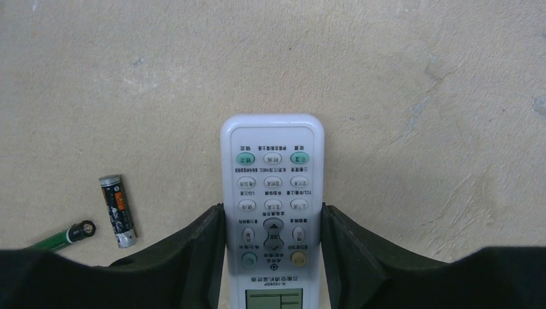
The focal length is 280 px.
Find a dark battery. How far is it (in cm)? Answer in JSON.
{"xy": [111, 183], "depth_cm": 15.1}
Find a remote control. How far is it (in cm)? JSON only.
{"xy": [272, 143], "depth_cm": 12.8}
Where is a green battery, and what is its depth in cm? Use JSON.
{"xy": [82, 230], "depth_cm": 15.7}
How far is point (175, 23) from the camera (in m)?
0.142
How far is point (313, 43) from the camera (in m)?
0.146
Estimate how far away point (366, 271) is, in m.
0.075
